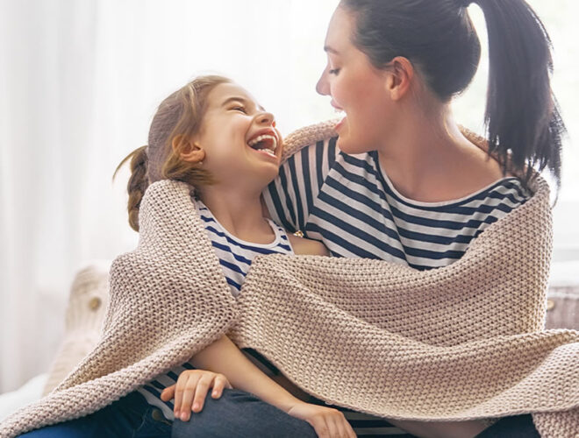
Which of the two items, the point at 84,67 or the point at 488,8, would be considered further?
the point at 84,67

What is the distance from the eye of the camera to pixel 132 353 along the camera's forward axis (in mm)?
1273

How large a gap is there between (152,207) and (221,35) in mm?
940

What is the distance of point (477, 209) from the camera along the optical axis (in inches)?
53.0

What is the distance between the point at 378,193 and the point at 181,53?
99cm

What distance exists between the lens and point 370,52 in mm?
1339

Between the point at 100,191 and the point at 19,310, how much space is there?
0.43 metres

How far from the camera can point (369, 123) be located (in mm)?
1367

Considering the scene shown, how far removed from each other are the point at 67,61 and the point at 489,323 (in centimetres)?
147

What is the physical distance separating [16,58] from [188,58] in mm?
490

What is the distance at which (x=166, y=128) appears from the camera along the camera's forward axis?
1459 millimetres

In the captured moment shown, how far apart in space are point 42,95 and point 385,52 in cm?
125

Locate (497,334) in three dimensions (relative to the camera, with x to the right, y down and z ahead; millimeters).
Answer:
(337, 186, 1265)

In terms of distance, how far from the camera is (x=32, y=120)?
224cm

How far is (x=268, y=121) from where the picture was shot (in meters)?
1.46

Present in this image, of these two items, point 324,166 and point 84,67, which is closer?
point 324,166

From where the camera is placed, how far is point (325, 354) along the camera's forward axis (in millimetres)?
1303

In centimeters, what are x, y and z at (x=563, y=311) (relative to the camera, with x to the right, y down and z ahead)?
(61, 21, 175)

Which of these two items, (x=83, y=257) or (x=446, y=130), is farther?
(x=83, y=257)

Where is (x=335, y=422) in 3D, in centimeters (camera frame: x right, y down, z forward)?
(7, 30, 116)

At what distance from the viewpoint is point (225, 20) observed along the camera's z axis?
216cm
